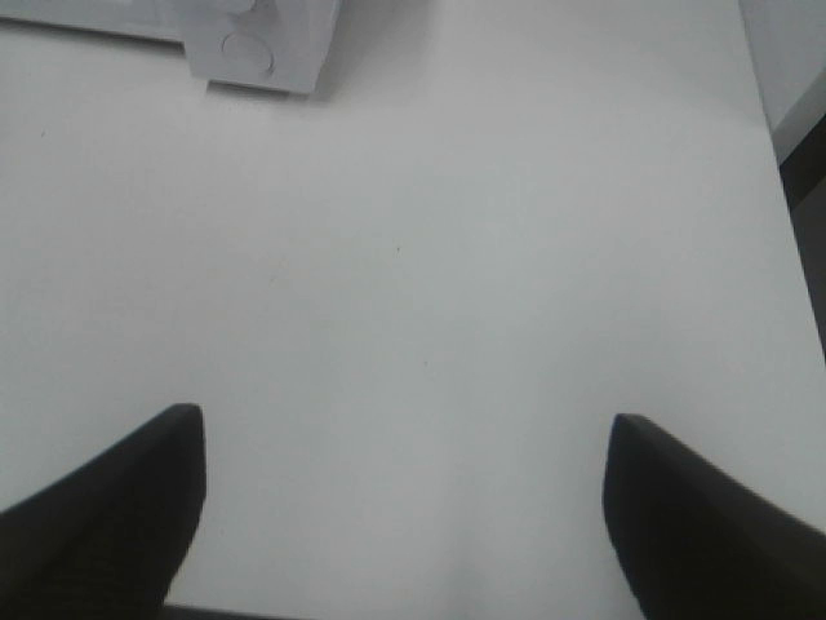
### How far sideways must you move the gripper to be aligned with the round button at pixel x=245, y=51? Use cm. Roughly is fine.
left: 11

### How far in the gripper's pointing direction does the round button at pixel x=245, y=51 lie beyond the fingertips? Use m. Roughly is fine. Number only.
0.38

